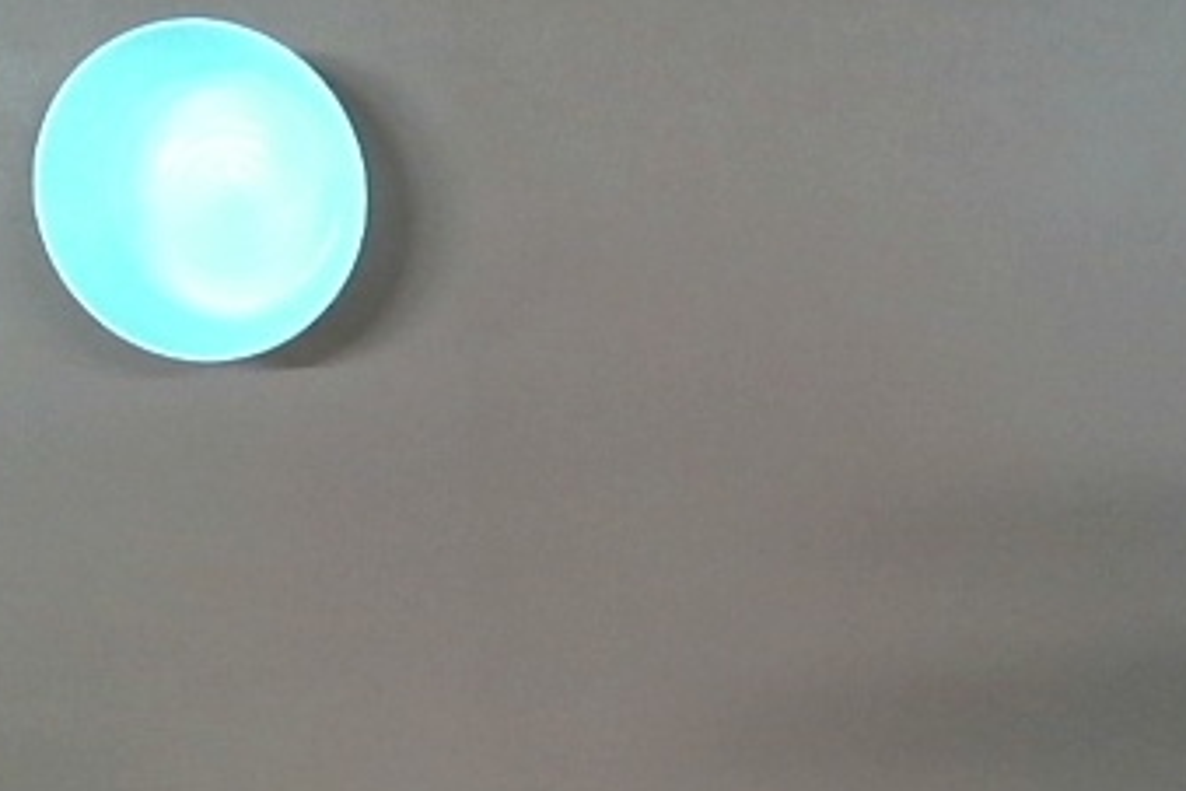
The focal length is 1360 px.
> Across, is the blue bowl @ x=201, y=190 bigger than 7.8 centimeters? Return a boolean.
True
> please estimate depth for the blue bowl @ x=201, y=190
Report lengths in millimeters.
Somewhere near 523 millimeters.
